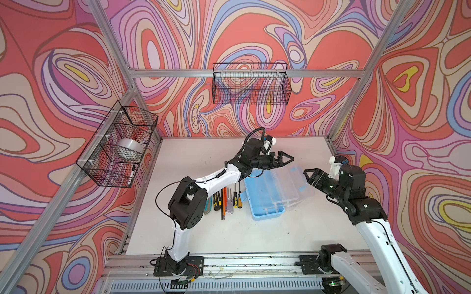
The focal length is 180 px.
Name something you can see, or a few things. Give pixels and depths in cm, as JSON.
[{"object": "grey tape roll", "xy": [127, 149], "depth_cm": 70.7}]
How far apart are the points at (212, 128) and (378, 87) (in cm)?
93.1
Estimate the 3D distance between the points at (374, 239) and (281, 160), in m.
0.37
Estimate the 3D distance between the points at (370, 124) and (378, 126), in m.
0.06
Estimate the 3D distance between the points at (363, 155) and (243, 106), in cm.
72.0
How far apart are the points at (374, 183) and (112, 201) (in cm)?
123.9
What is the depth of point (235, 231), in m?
0.84
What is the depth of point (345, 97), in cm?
105.9
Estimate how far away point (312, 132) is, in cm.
127.7
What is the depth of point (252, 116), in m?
1.16
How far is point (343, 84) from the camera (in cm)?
99.7
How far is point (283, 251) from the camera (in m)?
0.80
